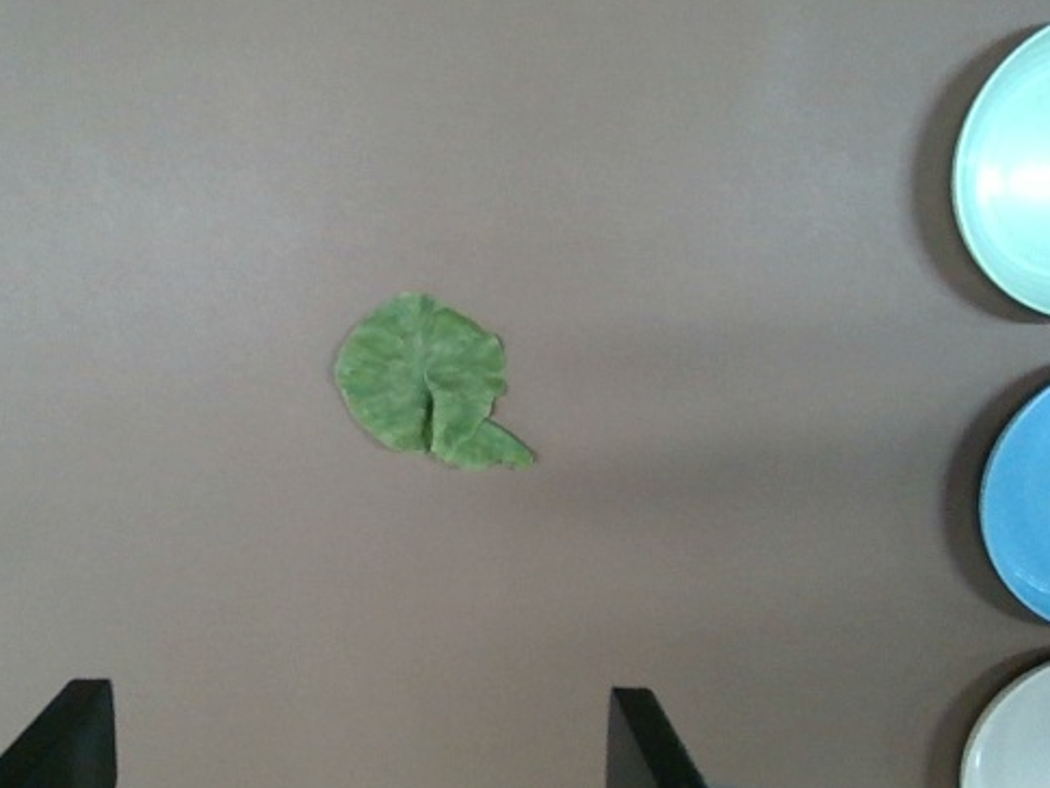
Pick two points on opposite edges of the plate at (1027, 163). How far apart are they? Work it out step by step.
Real span ≈ 16.9 cm
Opposite edges: (1027, 40), (1027, 304)
Apparent span = 304 - 40 = 264 px
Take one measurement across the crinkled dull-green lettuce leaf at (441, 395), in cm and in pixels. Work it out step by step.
Real span ≈ 9.9 cm
Opposite edges: (410, 451), (481, 327)
Apparent span = √((481 - 410)² + (451 - 327)²) = 143 px
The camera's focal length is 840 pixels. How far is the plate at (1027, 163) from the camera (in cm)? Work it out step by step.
Depth = focal length × real span / apparent span = 840 × 16.9 / 264 = 53.8 cm
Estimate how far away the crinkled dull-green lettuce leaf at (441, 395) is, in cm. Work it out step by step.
Depth = focal length × real span / apparent span = 840 × 9.9 / 143 = 58.2 cm
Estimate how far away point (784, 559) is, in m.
0.604
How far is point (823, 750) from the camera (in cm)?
62.5
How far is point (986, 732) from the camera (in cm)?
60.8
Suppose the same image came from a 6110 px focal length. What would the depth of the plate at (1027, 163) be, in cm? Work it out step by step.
Depth = focal length × real span / apparent span = 6110 × 16.9 / 264 = 391.1 cm
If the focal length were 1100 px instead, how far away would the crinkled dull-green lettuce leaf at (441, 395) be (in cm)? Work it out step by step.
Depth = focal length × real span / apparent span = 1100 × 9.9 / 143 = 76.2 cm
